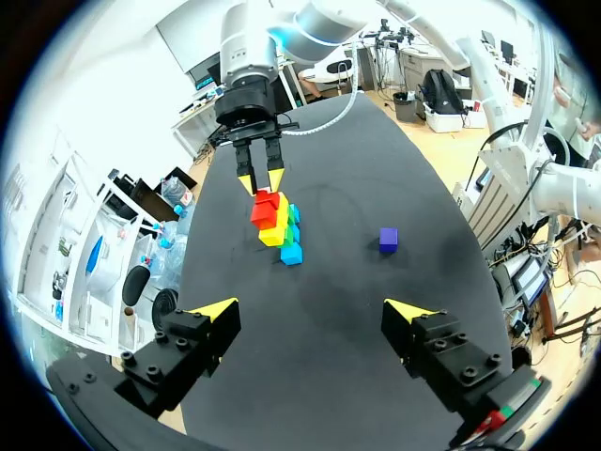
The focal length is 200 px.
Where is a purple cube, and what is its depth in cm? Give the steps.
Position in the image: (390, 239)
Edge pixels: (388, 227), (388, 254)
Apparent span = 254 - 227 = 27 px
Real span: about 4.5 cm
Distance = focal length * real span / apparent span = 200 * 4.5 / 27 = 33.3 cm
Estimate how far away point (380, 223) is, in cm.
35.7
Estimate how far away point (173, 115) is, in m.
2.087
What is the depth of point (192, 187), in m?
2.128
